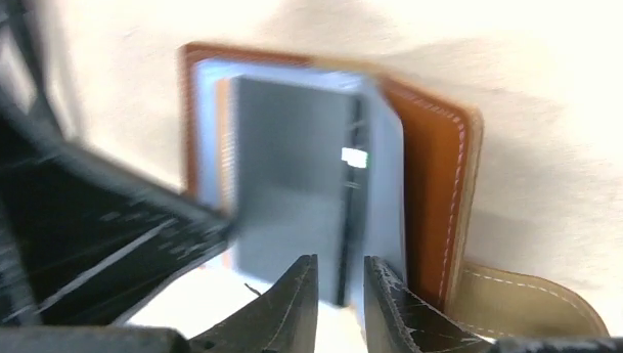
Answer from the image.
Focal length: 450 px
Which one's nearer, the point at (31, 234) or the point at (179, 140)? Use a full sentence.
Between the point at (31, 234) and the point at (179, 140), the lens is nearest to the point at (31, 234).
Which is closer: the point at (11, 56), the point at (6, 131)? Use a full sentence.
Of the point at (11, 56) and the point at (6, 131), the shallower in depth is the point at (6, 131).
What's the as-the-crow-flies distance from the point at (6, 131) to the point at (179, 140) in centimetres? Use a full sentence.
The straight-line distance between the point at (6, 131) and the point at (179, 140) is 10.6 cm.
